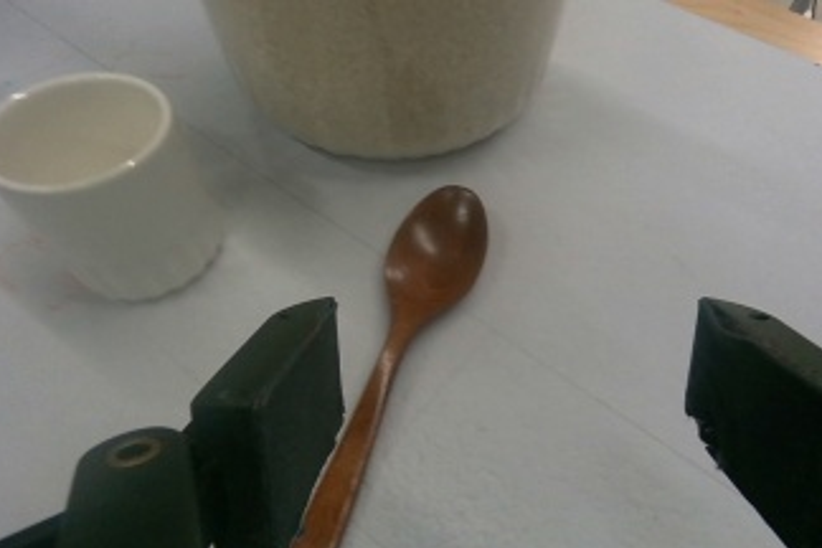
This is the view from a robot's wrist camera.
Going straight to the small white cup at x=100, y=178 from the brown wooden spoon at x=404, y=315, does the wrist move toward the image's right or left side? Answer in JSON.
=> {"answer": "left"}
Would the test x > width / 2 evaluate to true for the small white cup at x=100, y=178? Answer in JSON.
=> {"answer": "no"}
